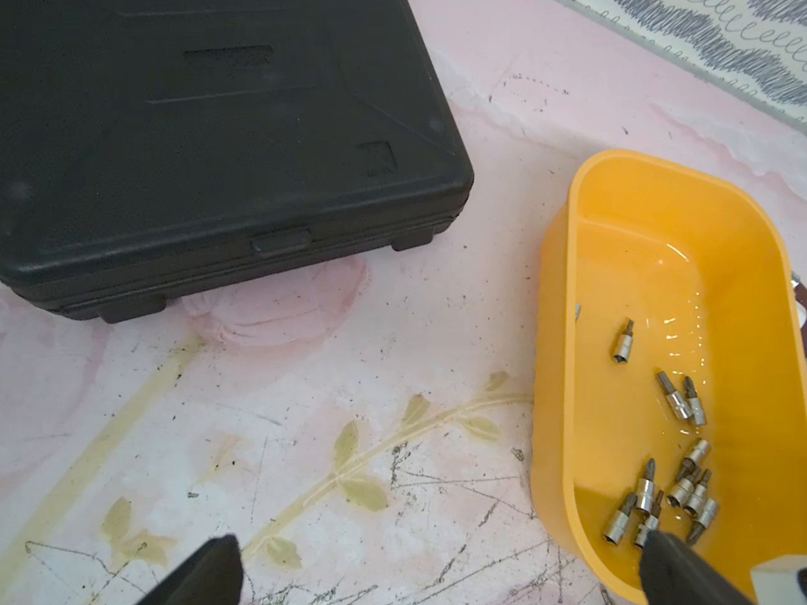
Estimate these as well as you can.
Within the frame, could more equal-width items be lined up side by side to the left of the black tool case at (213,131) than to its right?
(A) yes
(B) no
(B) no

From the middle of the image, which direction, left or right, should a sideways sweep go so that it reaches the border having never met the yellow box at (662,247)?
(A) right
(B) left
(B) left

